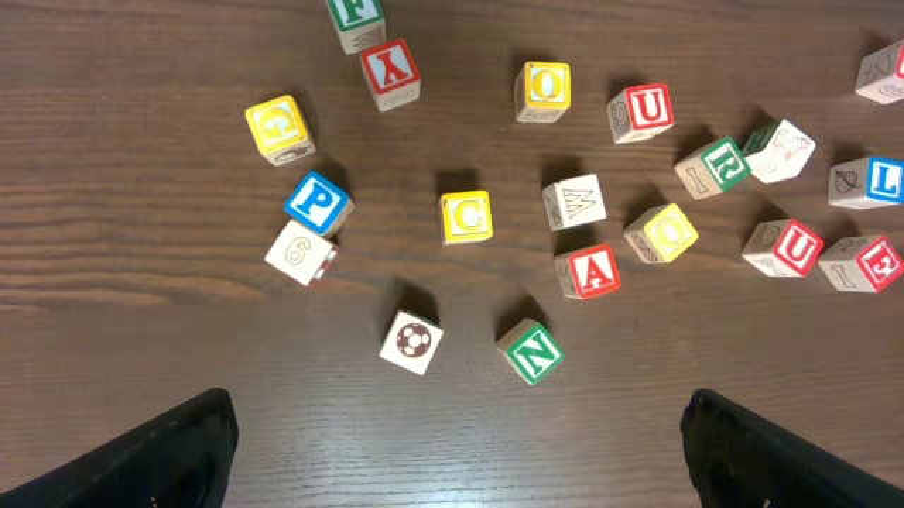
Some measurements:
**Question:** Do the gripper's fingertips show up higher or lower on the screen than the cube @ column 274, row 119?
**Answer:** The gripper's fingertips are lower in the photo.

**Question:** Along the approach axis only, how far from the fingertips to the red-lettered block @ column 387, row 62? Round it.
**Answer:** 0.24 m from the fingertips.

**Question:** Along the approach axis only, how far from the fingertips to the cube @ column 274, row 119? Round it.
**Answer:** 0.21 m from the fingertips.

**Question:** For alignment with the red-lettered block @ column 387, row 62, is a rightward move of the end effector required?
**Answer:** No

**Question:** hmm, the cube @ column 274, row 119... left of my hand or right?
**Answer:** Left, no doubt.

